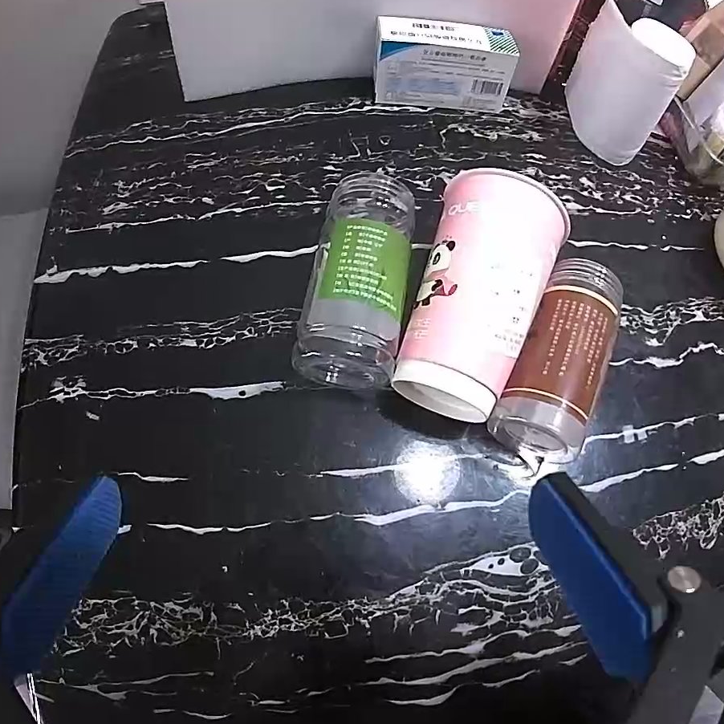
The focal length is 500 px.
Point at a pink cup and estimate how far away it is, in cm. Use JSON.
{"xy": [502, 231], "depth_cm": 26.8}
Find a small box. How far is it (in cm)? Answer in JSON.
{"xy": [426, 61], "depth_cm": 36.9}
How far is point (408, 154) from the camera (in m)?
0.392
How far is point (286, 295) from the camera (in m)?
0.338
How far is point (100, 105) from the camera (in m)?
0.424
